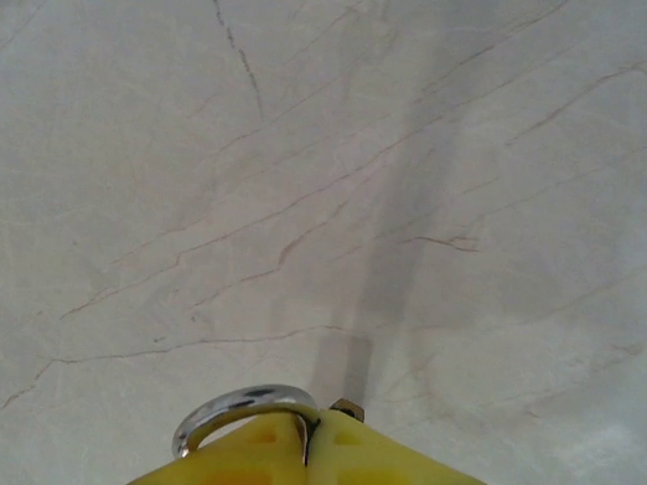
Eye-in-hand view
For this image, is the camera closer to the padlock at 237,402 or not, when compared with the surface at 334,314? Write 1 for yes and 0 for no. 1
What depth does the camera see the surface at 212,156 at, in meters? It's about 0.157 m away.
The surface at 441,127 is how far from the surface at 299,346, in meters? Approximately 0.078 m.
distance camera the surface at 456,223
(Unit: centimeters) Depth: 14.4 cm.
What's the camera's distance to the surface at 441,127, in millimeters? Somewhere near 145 mm.
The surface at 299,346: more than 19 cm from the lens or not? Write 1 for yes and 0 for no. 0
